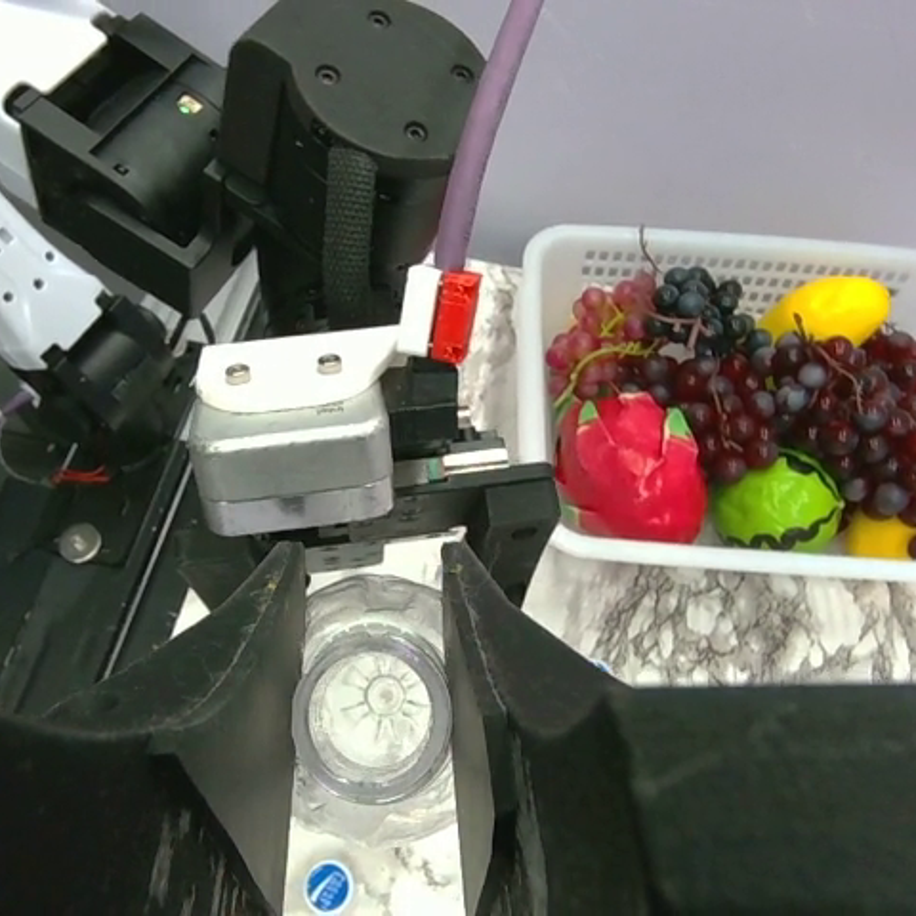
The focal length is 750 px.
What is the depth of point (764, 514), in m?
0.485
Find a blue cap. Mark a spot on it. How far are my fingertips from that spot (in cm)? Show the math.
Where the fingertips would meet: at (377, 561), depth ≈ 14.9 cm
Blue cap: at (329, 886), depth ≈ 43.4 cm
Ahead = object depth − fingertip depth = 43.4 − 14.9 = 28.5 cm
Right of the fingertips ≈ -4.0 cm
Down from the fingertips ≈ 22.8 cm
Straight-line distance = √(ahead² + right² + down²) = √(28.5² + (-4.0)² + 22.8²) = 36.7 cm
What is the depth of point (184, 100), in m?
0.241
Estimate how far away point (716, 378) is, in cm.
51.8
